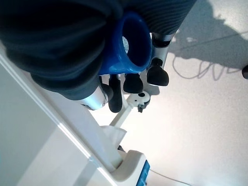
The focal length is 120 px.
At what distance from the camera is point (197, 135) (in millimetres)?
720

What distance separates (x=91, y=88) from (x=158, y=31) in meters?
0.067

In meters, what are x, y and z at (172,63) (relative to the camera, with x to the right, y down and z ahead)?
(0.247, -0.163, 0.562)

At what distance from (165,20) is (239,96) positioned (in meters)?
0.614

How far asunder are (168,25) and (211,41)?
49.2cm

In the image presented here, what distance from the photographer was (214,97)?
0.545m

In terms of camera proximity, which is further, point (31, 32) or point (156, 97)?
point (156, 97)

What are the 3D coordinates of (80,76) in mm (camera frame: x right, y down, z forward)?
(-19, -11, 62)

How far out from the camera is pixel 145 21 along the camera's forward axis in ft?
0.248

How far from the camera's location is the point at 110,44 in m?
0.065

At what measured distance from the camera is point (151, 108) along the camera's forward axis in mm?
793

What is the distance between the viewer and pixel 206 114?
0.613m

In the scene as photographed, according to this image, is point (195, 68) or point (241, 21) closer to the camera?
point (241, 21)

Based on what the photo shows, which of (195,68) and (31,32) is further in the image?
(195,68)

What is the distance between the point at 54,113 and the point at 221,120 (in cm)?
72.5

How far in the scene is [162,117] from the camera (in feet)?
2.581

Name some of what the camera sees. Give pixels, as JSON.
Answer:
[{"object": "blue tube", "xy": [129, 49]}]

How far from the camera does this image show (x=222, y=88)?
509mm
